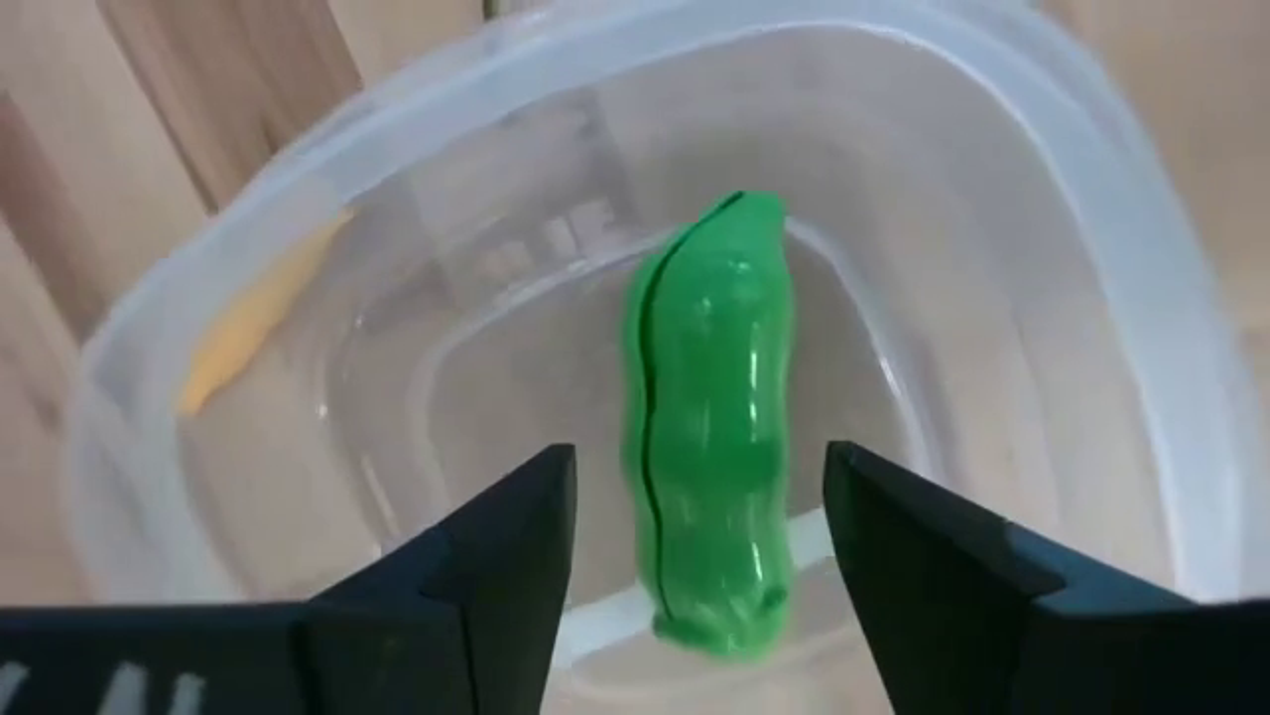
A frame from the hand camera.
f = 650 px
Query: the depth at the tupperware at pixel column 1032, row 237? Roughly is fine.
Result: 128 mm.
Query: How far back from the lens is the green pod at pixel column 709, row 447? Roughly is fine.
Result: 107 mm.
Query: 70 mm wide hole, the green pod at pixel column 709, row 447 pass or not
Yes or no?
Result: Yes.
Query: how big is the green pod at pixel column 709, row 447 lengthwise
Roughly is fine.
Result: 78 mm.
